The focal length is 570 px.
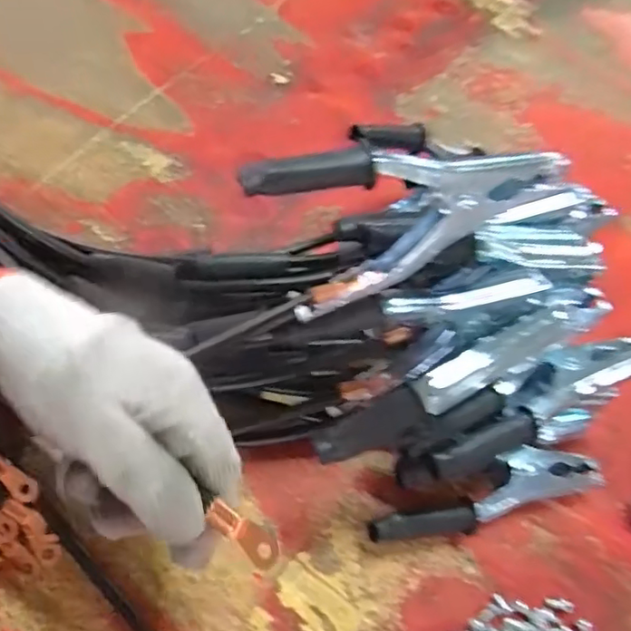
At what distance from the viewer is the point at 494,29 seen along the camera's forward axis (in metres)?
0.643

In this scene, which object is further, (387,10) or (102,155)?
(387,10)

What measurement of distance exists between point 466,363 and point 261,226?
22.2cm

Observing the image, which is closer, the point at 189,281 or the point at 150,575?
the point at 150,575

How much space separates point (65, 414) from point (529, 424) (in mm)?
238

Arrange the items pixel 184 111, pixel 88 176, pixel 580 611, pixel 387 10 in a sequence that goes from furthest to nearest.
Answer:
pixel 387 10 > pixel 184 111 > pixel 88 176 > pixel 580 611

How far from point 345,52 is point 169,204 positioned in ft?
0.866

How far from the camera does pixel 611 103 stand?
1.973 feet

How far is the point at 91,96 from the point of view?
51.8 cm

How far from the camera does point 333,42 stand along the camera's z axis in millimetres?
612

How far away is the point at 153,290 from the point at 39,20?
0.367 metres

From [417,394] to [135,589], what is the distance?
0.635 feet

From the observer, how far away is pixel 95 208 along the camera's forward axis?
45.0 cm

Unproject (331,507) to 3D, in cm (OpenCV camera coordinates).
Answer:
(0.9, 12.1, 35.0)

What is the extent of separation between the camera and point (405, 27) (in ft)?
2.056

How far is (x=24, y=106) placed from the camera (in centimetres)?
50.1

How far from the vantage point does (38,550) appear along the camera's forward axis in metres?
0.310

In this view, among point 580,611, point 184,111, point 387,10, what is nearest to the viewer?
point 580,611

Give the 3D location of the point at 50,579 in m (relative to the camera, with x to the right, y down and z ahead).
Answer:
(-0.153, 0.153, 0.304)

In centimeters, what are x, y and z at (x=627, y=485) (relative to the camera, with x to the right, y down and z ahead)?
(20.0, 11.3, 38.6)

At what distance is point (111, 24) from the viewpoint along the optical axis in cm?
57.3

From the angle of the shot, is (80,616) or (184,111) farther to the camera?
(184,111)

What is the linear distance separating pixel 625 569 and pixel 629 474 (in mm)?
66
